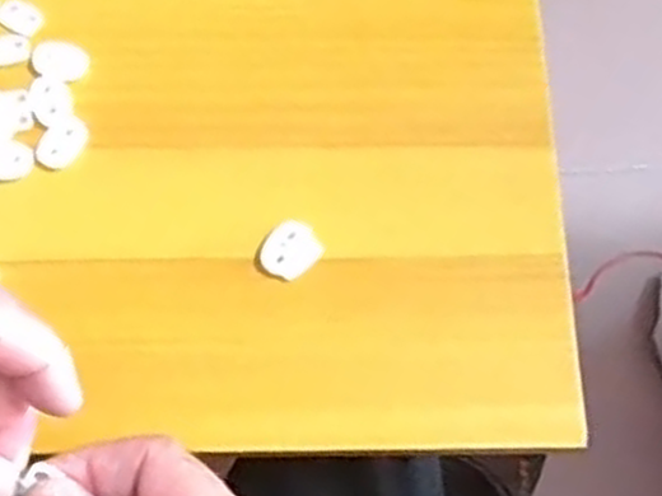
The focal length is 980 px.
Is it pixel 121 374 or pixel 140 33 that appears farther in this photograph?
pixel 140 33

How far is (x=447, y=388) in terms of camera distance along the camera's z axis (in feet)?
1.196

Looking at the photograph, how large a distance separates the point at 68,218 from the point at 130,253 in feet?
0.096

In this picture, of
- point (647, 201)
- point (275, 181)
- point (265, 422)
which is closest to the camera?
point (265, 422)

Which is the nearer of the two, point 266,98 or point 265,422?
point 265,422

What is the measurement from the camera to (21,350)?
26.0 cm

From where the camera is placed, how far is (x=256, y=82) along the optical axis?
1.349 ft

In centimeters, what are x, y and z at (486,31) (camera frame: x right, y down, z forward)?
(6.6, -9.2, 41.9)

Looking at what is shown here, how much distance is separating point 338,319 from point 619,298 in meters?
0.572

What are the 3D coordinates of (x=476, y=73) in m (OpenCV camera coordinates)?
(0.061, -0.073, 0.413)

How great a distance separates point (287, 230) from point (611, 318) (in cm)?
56.5

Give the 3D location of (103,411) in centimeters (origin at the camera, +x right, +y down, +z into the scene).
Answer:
(-8.3, 6.0, 35.5)

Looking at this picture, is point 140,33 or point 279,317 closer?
point 279,317

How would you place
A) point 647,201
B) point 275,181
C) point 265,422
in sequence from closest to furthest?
point 265,422 → point 275,181 → point 647,201

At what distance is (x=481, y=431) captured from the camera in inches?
14.11

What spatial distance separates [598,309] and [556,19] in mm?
314

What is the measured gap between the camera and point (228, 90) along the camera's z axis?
1.342 ft

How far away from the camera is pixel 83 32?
1.359ft

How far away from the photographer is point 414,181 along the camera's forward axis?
1.299ft

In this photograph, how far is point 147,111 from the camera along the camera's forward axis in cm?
40.3

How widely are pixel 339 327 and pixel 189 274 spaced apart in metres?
0.063

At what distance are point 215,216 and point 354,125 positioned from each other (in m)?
0.069

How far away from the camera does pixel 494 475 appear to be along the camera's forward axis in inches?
31.27
